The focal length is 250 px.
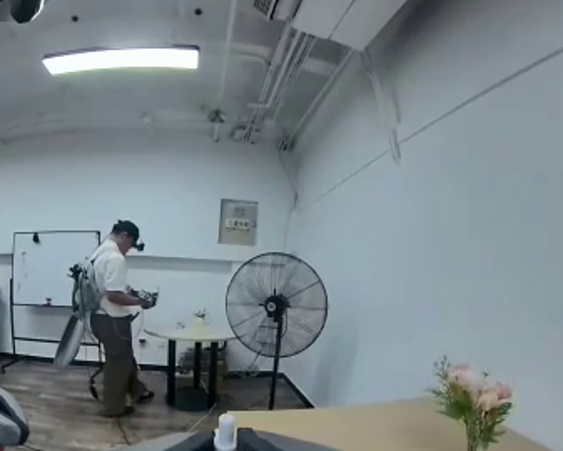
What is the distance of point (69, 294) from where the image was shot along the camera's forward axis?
7.404ft

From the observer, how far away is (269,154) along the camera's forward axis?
3639 mm

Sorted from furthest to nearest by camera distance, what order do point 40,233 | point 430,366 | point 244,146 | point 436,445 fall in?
point 244,146
point 40,233
point 430,366
point 436,445

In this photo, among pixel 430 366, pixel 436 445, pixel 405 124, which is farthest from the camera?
pixel 405 124

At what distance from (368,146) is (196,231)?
2.099 meters

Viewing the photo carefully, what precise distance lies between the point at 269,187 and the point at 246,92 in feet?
4.000

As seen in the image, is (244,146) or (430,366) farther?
(244,146)

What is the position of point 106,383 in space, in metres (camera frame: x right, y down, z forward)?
(-1.422, 1.227, 1.450)

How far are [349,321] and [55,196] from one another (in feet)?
11.969

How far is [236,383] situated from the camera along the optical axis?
2545mm

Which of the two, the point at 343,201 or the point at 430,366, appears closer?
the point at 430,366

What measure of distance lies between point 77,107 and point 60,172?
0.860 meters

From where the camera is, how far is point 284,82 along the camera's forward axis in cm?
261.6

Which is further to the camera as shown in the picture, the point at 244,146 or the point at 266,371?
the point at 244,146

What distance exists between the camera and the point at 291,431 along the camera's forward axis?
598mm

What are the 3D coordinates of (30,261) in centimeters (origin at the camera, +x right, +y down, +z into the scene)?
(-302.5, 21.3, 217.9)

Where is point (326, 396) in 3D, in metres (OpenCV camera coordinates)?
(0.471, 1.477, 1.926)

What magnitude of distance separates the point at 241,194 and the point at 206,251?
2.889 ft

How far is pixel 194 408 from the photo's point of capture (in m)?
1.761

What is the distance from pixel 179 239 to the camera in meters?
2.957

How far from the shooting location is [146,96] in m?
2.633

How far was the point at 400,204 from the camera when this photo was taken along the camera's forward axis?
1.652 metres

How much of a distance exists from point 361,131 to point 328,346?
186.3 cm
